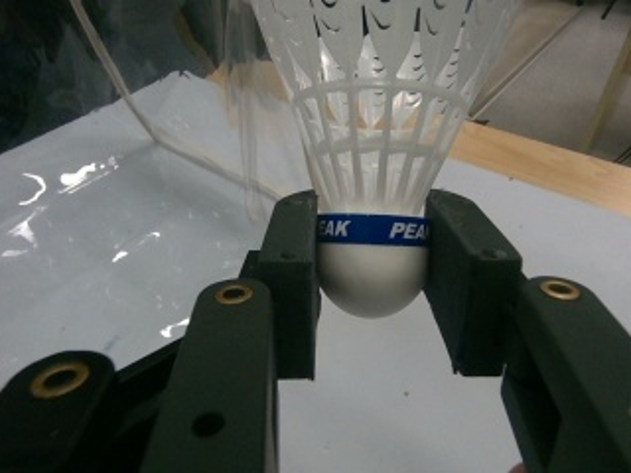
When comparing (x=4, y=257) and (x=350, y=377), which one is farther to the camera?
(x=4, y=257)

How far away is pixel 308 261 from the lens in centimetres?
7.6

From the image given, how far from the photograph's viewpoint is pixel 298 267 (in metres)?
0.076

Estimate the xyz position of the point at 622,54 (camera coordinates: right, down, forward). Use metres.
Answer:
(0.888, -0.529, 1.181)

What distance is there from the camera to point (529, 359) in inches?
2.78

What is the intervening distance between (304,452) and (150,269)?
0.531 ft

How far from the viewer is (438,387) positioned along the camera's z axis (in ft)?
0.723

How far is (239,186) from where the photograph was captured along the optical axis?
351 mm

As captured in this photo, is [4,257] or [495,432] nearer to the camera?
[495,432]

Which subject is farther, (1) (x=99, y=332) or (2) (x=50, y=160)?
(2) (x=50, y=160)

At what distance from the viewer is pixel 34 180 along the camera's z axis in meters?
0.375

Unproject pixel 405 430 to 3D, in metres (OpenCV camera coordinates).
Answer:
(0.044, 0.095, 0.207)

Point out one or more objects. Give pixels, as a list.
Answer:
- shuttlecock [381, 109]

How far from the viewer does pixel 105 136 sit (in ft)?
1.367

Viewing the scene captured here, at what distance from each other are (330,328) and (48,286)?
0.191 m

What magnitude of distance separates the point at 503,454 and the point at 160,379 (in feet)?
0.609

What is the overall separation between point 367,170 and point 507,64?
233.4 cm

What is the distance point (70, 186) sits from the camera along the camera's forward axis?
0.367 meters
